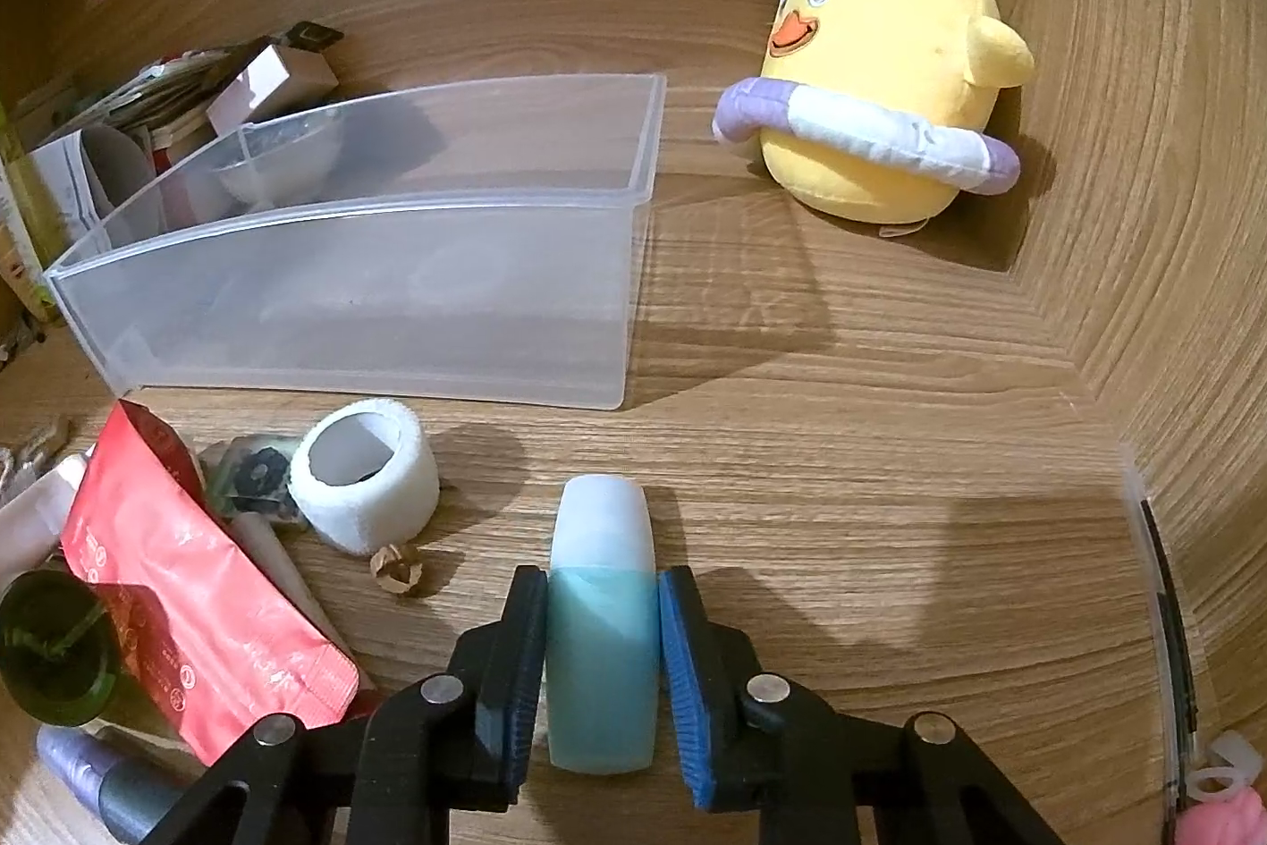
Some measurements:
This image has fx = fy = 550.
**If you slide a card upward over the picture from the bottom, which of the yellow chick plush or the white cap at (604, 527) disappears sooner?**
The white cap

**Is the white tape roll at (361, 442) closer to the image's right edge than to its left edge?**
No

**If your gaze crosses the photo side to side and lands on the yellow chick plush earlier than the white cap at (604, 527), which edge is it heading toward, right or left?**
Left

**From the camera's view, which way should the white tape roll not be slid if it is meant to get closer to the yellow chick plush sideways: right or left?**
Left

